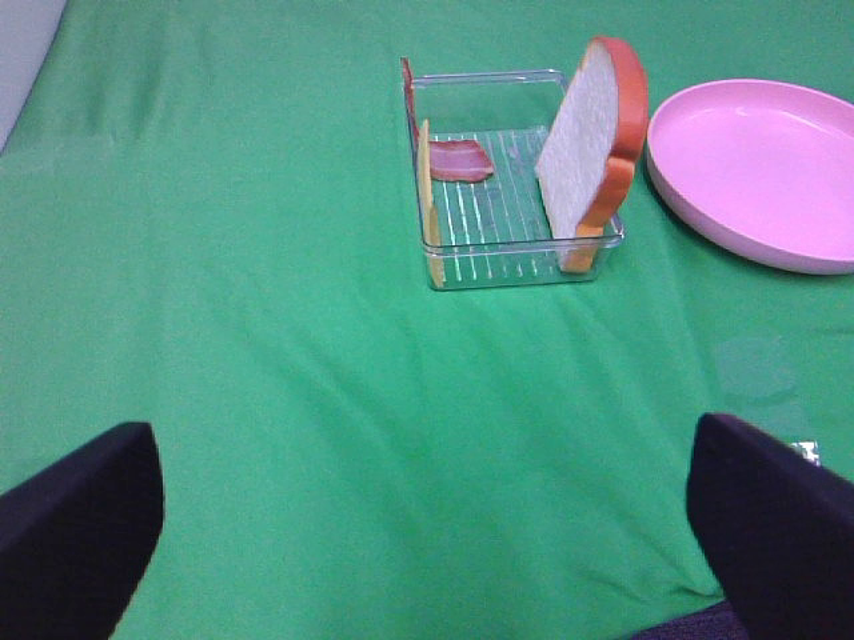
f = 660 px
Query: Work out how the tool tip must move in its own frame to touch the bread slice at (594, 143).
Result: 11.2 centimetres right; 1.1 centimetres up; 32.0 centimetres forward
